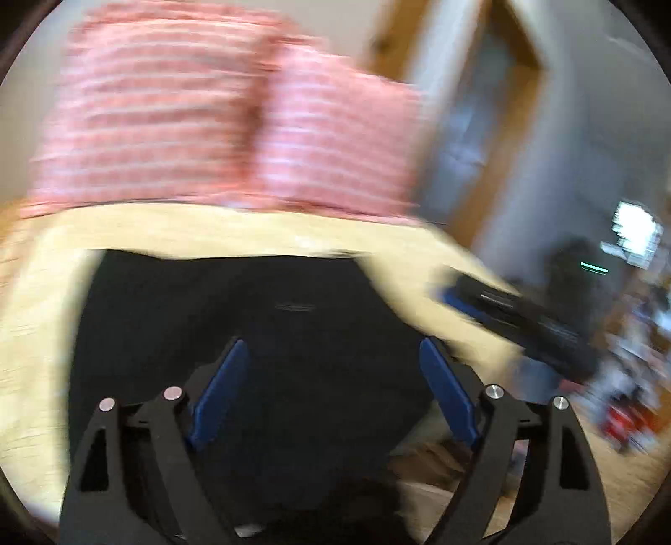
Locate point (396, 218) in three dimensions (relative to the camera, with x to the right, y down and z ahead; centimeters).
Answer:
(16.6, -15.2, 65.0)

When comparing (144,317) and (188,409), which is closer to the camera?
(188,409)

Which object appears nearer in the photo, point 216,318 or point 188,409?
point 188,409

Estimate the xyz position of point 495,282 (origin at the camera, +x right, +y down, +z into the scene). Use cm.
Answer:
(40.0, 1.6, 54.5)

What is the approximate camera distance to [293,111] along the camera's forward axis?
1.491ft

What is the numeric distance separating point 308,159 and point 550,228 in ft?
6.049

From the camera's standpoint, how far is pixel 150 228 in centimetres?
30.4

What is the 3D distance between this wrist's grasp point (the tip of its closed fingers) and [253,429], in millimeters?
91

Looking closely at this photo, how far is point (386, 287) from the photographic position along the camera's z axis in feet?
1.206

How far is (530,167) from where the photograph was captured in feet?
4.201

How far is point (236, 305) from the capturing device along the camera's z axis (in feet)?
0.778

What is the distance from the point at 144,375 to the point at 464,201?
80.52 inches

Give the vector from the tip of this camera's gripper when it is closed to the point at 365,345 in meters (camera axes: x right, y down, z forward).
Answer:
(0.032, 0.035, 0.123)

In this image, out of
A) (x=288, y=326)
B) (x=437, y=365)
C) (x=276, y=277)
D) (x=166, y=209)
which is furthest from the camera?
(x=166, y=209)

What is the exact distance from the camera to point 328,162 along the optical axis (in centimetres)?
49.6

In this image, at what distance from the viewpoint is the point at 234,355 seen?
9.8 centimetres

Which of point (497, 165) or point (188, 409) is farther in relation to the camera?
point (497, 165)

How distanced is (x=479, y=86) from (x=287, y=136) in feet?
5.542

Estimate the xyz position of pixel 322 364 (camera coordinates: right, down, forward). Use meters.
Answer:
(-0.010, 0.078, 0.218)

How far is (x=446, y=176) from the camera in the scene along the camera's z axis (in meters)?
1.545

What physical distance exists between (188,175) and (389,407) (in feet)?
1.520

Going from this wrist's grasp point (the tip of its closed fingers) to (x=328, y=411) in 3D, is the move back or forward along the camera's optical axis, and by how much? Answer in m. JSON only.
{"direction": "forward", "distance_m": 0.049}

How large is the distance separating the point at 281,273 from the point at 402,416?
200 mm

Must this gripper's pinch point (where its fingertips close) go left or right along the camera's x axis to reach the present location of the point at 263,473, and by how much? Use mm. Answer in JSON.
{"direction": "left", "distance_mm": 44}

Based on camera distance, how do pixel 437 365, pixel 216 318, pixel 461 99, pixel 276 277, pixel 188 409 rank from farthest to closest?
pixel 461 99 > pixel 276 277 > pixel 216 318 > pixel 437 365 > pixel 188 409

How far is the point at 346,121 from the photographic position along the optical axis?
47.1 cm

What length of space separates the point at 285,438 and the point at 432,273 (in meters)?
0.399
